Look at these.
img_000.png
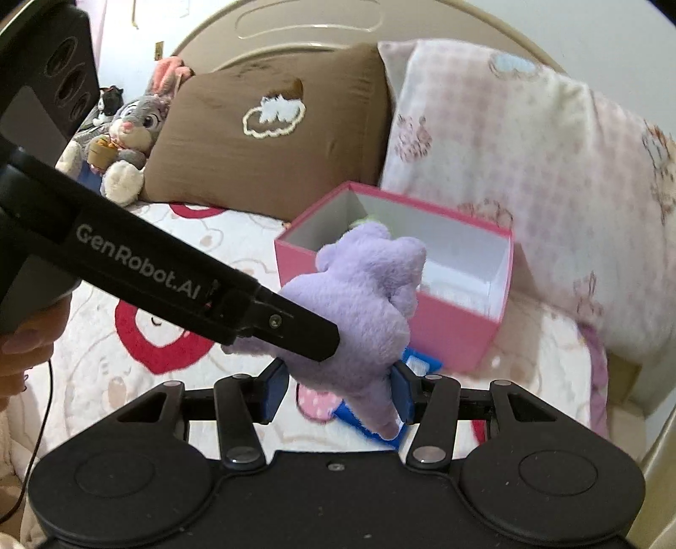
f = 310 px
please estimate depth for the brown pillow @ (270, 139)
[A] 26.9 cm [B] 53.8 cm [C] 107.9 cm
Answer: B
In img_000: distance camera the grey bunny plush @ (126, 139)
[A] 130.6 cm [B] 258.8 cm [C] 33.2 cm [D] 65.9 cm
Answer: D
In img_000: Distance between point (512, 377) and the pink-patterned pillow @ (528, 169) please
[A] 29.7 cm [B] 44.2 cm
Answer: A
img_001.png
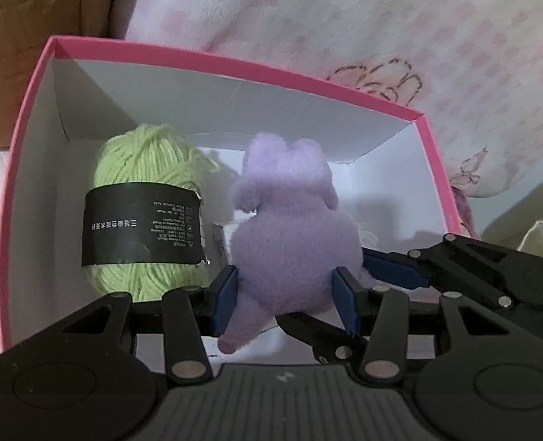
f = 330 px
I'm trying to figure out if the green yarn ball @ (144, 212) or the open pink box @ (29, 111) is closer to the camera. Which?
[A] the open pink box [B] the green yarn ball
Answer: A
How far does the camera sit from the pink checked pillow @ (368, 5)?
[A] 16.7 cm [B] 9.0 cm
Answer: A
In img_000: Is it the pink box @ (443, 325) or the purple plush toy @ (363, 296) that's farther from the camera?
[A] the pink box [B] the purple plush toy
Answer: A
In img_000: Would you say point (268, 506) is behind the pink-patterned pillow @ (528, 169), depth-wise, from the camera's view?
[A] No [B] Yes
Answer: A
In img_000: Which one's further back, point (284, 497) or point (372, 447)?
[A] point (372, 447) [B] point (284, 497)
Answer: A
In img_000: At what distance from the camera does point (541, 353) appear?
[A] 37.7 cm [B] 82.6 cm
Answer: A
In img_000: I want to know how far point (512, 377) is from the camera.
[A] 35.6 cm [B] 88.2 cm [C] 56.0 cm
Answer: A
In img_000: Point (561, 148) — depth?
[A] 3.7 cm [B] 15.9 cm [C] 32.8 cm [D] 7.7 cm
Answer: C
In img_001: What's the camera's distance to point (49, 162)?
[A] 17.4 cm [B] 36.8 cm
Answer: A
